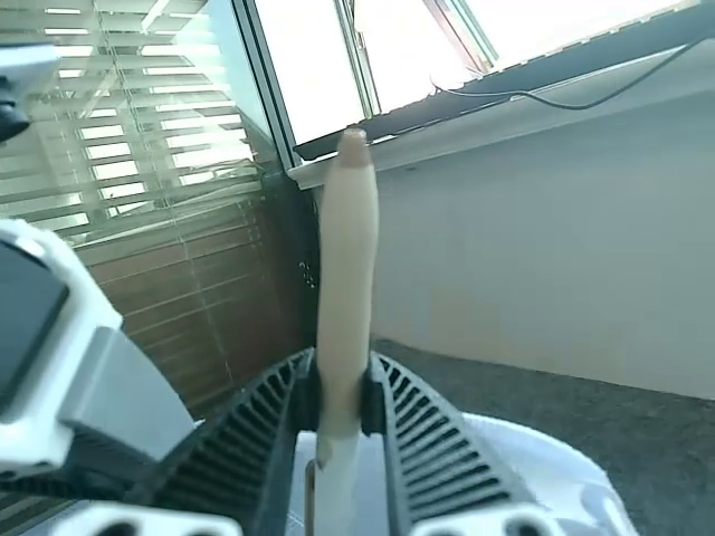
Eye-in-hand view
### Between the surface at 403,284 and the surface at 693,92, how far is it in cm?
39.1 cm

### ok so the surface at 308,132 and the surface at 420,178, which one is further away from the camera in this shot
The surface at 308,132

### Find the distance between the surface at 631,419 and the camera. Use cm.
40.8 cm

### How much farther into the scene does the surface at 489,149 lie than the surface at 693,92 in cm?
15.7 cm

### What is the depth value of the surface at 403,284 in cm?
64.9 cm

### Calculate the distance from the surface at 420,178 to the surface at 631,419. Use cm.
30.9 cm

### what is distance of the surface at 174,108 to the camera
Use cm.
63.7 cm

